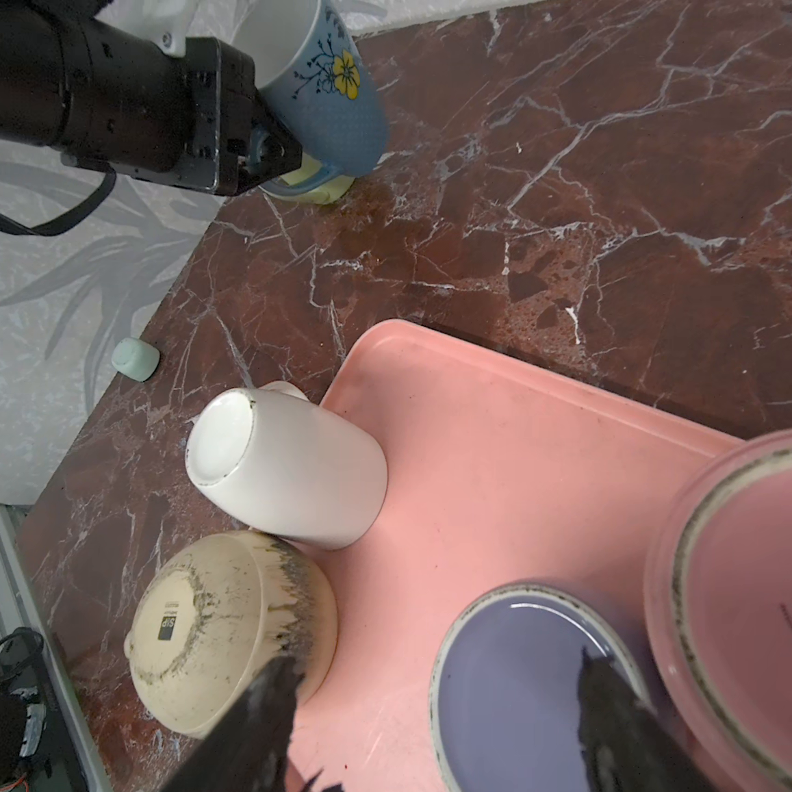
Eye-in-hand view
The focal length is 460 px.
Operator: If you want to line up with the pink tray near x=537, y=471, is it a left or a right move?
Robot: right
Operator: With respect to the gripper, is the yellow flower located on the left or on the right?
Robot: left
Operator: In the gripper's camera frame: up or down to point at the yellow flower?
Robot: up
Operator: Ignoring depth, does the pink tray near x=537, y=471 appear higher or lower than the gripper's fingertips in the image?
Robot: higher
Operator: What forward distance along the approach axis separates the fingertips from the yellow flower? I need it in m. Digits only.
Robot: 0.305
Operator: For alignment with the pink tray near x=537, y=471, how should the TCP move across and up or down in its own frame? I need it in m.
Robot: 0.058 right, 0.059 down
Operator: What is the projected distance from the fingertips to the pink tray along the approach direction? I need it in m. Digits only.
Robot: 0.162
